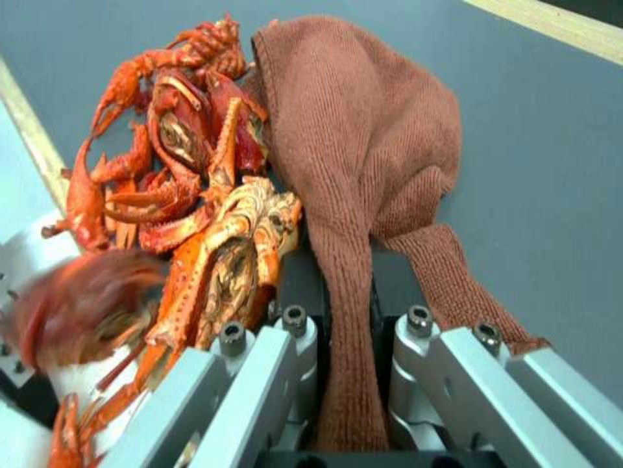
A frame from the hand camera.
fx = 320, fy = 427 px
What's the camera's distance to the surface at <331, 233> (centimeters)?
10.6
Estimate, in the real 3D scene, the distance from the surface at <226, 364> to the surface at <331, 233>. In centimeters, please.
4.5
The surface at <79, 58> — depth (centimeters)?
24.2
